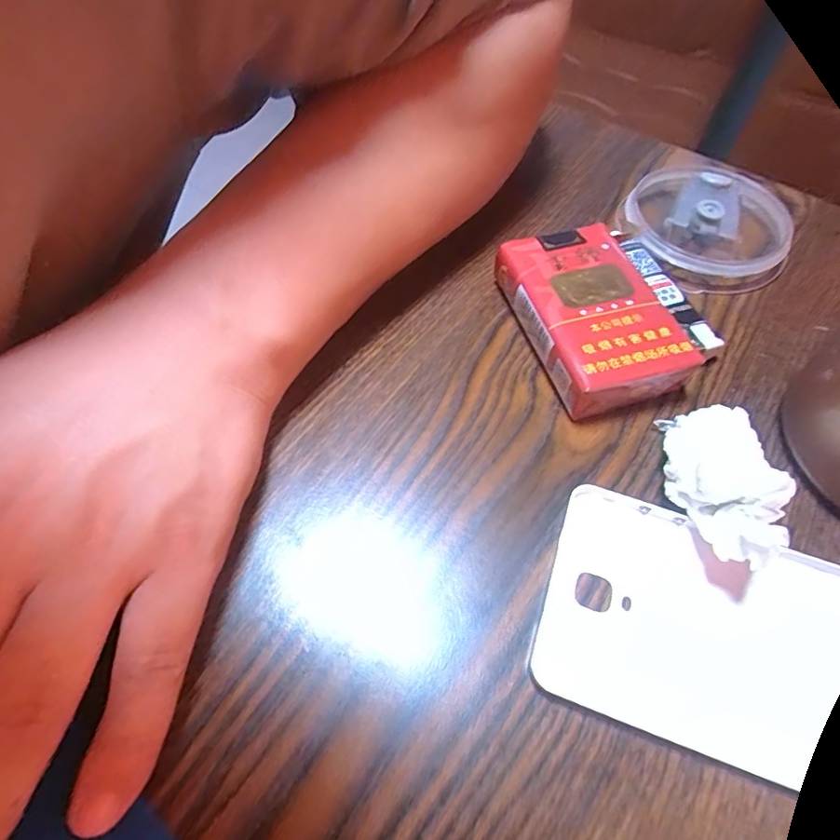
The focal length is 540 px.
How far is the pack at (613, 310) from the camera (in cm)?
23.3
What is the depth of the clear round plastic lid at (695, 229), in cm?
27.6
